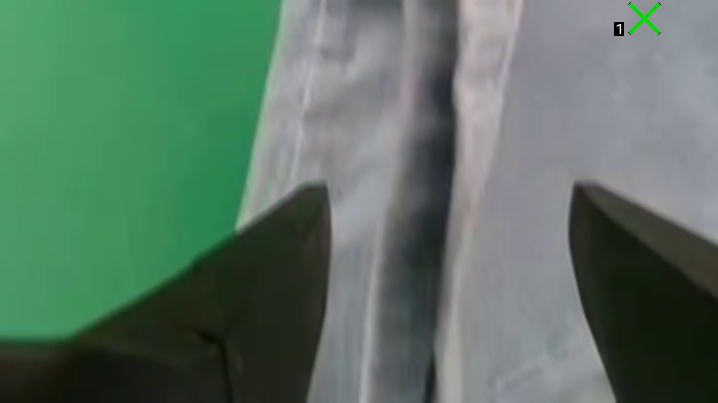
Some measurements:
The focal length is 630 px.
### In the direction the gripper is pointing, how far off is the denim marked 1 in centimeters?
17 cm along the approach axis.

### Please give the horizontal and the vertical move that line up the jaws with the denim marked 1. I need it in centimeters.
10 cm to the right and 0 cm up to line up with the denim marked 1.

